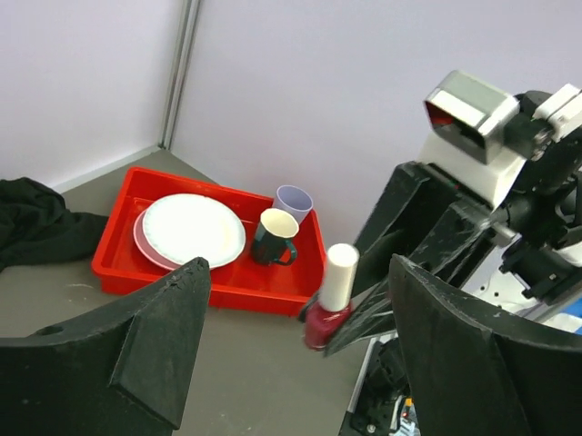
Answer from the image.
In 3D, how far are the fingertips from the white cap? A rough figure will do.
About 0.06 metres.
